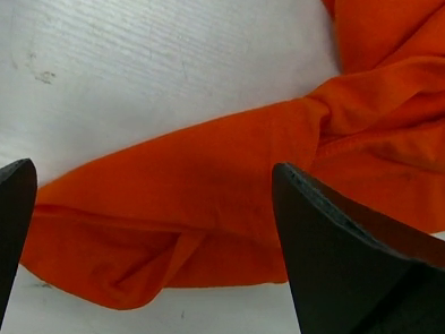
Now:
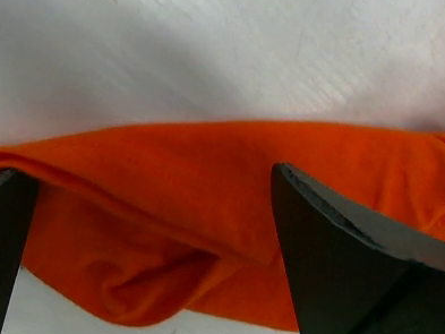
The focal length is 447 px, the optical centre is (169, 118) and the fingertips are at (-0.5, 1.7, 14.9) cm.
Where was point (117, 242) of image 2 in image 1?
[108, 247]
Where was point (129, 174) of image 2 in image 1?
[95, 193]
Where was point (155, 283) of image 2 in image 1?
[144, 270]
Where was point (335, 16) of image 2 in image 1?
[202, 43]
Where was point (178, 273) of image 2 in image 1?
[160, 259]
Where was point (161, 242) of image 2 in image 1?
[139, 238]
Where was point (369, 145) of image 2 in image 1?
[257, 120]
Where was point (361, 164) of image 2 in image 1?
[253, 134]
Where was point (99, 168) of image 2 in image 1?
[73, 194]
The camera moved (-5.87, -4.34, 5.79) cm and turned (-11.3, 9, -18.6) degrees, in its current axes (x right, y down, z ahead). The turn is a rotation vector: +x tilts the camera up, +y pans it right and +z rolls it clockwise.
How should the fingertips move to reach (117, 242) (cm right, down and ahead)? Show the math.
Match in image 1: (108, 247)
Lens distortion: small
With the camera's turn undone = (108, 247) rotated by (11.3, -9, 18.6) degrees = (14, 123)
Shift in y = 123 − 242 = -119 px
Pixels from centre = 123 − 118 = 5 px
Depth = (focal length × move down − pixels from centre × move ahead) ÷ shift = (447 × (-4.34) − 5 × 5.79) ÷ (-119) = (-1939.98 − 28.95) ÷ (-119) = -1968.93 ÷ (-119) = 16.5 cm
Right of the camera = (x − centre x) × depth ÷ focal length = (117 − 169) × 16.5 ÷ 447 = -1.9 cm
Down from the camera = (y − centre y) × depth ÷ focal length = (242 − 118) × 16.5 ÷ 447 = 4.6 cm
From the fingertips = (right, down, depth) − fingertips = (-1.9, 4.6, 16.5) − (-0.5, 1.7, 14.9) = (-1.4, 2.9, 1.6) cm
Would closing now pinch that exact spot? no
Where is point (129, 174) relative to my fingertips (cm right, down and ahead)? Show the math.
Match in image 1: (95, 193)
Lens distortion: small
With the camera's turn undone = (95, 193) rotated by (11.3, -9, 18.6) degrees = (16, 67)
Shift in x = 16 − 129 = -113 px
Pixels from centre = 16 − 169 = -153 px
Depth = (focal length × move right − pixels from centre × move ahead) ÷ shift = (447 × (-5.87) − (-153) × 5.79) ÷ (-113) = (-2623.89 − (-885.87)) ÷ (-113) = -1738.02 ÷ (-113) = 15.4 cm
Right of the camera = (x − centre x) × depth ÷ focal length = (129 − 169) × 15.4 ÷ 447 = -1.4 cm
Down from the camera = (y − centre y) × depth ÷ focal length = (174 − 118) × 15.4 ÷ 447 = 1.9 cm
From the fingertips = (right, down, depth) − fingertips = (-1.4, 1.9, 15.4) − (-0.5, 1.7, 14.9) = (-0.9, 0.2, 0.5) cm
Would closing now pinch that exact spot? yes
